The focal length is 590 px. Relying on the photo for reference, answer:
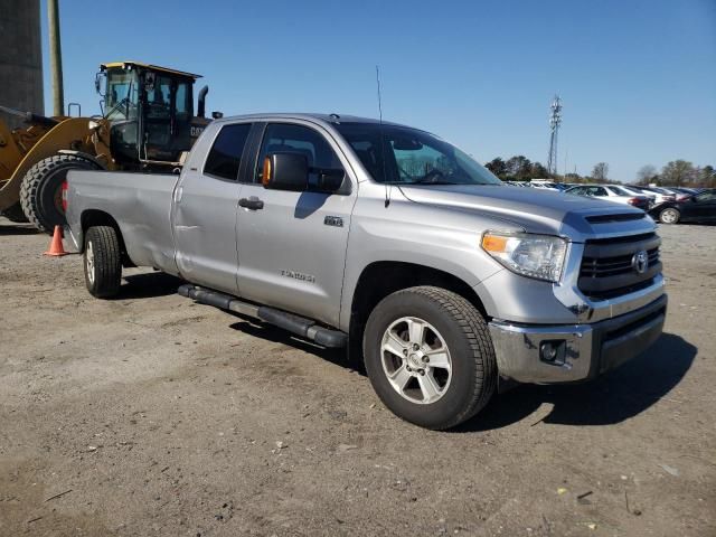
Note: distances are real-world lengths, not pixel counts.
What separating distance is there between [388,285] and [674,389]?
225cm

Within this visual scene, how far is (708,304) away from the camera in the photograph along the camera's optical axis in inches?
279

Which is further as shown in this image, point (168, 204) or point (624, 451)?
point (168, 204)

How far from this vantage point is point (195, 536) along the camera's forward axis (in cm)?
253

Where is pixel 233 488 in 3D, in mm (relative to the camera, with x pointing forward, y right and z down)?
(2912, -615, 1084)

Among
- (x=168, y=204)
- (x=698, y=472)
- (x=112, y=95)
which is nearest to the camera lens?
(x=698, y=472)

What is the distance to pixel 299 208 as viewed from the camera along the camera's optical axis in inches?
166

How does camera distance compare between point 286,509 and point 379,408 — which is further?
point 379,408

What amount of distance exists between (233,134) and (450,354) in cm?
287

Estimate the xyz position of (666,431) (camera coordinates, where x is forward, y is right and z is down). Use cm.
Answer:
(362, 189, 100)

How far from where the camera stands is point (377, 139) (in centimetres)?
450

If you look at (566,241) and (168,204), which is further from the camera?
(168,204)

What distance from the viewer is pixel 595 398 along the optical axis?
4.13 m

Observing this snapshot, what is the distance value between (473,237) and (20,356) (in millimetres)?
3773

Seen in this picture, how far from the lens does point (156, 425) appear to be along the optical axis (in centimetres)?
358

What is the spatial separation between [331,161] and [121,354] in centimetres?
238

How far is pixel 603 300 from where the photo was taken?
3309mm

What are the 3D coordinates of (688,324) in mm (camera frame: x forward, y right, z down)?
(6109, 3421, 585)

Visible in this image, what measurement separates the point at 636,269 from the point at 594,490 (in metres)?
1.40

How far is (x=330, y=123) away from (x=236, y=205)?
1002 mm

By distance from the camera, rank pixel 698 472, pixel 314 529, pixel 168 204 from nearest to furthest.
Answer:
pixel 314 529, pixel 698 472, pixel 168 204

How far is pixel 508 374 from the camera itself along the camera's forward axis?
323 centimetres

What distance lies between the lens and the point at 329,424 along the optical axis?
3.65 m
